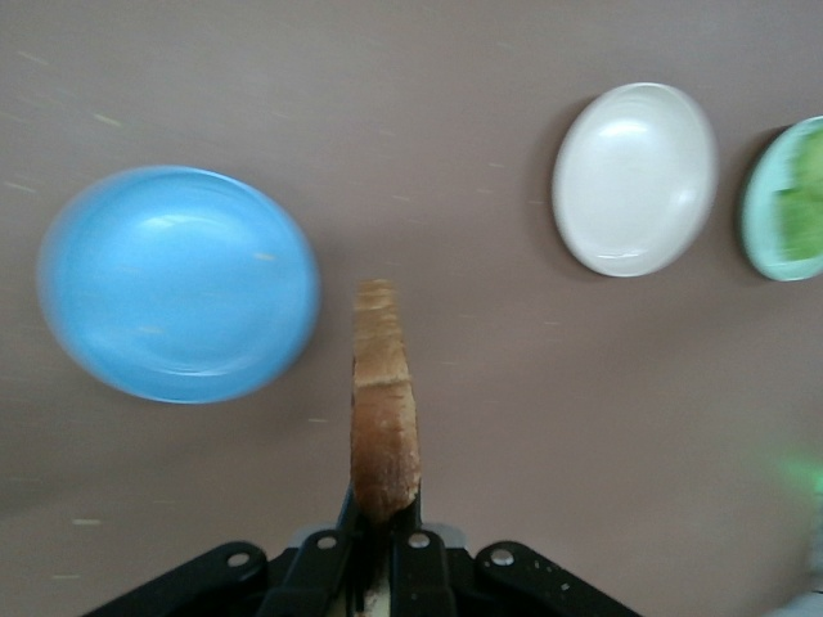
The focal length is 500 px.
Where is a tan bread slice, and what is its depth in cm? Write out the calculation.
Position in the image: (383, 411)
Edges: (352, 401), (413, 401)
Size in pixels = 413 - 352 = 61 px
True size ≈ 1.6 cm
Depth = focal length · true size / size in pixels = 500 · 1.6 / 61 = 13.1 cm
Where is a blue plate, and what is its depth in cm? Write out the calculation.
Position in the image: (178, 279)
Edges: (39, 285), (318, 285)
Size in pixels = 318 - 39 = 279 px
True size ≈ 21.8 cm
Depth = focal length · true size / size in pixels = 500 · 21.8 / 279 = 39.1 cm
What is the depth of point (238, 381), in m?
0.445
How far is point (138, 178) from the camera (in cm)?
37.6
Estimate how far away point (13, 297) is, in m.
0.388
